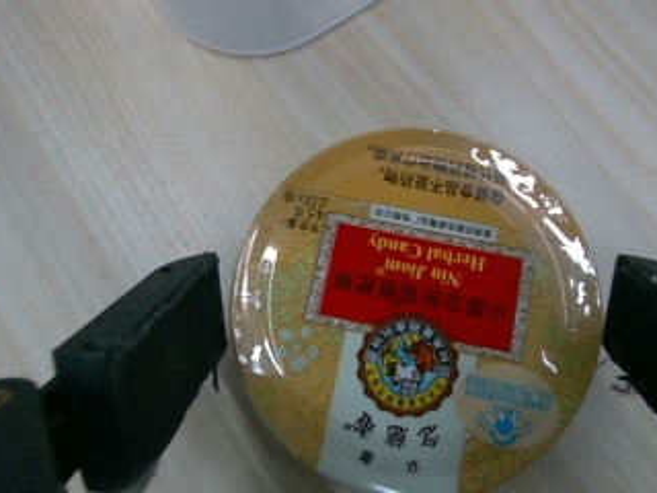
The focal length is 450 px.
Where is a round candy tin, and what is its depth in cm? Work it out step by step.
Pixel: (419, 317)
Opposite edges: (233, 310), (600, 310)
Apparent size = 600 − 233 = 367 px
Physical size ≈ 6.7 cm
Distance = focal length × physical size ÷ apparent size = 450 × 6.7 ÷ 367 = 8.2 cm
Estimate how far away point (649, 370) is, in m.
0.075
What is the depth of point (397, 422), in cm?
8.1
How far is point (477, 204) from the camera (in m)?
0.090
